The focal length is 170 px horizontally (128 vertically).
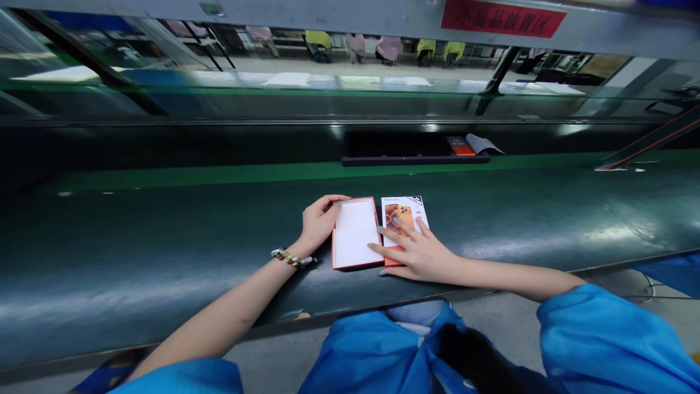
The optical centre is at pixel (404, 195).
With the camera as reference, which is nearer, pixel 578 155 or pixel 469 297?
pixel 578 155

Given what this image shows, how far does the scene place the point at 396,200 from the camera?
1.239 ft

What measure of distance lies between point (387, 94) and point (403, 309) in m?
1.411

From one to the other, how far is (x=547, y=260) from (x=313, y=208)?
51.1cm

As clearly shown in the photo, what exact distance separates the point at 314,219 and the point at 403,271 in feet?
0.656

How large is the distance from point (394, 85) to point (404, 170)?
3.275 ft

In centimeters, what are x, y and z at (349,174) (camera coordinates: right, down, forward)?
(-16.0, -8.2, 49.6)

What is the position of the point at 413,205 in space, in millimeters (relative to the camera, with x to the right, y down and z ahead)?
(20, 28, 372)

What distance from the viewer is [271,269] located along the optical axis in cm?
26.8

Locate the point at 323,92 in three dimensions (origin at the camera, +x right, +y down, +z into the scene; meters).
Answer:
(-0.456, -0.775, 0.966)

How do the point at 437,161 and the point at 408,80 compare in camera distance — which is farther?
the point at 408,80

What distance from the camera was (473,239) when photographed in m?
0.388

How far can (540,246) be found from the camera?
0.390m

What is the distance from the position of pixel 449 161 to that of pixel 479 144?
0.655 ft

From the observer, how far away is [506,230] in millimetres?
411

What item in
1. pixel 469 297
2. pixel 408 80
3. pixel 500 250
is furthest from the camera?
pixel 408 80

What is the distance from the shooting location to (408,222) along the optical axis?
337mm

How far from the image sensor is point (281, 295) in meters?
0.291

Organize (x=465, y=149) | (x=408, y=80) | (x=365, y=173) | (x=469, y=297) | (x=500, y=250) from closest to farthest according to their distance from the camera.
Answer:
(x=500, y=250) < (x=365, y=173) < (x=465, y=149) < (x=469, y=297) < (x=408, y=80)

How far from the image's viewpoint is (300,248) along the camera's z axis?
29.4 cm

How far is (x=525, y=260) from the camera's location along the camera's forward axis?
369mm

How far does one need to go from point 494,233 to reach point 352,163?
1.488ft

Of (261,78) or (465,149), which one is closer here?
(465,149)
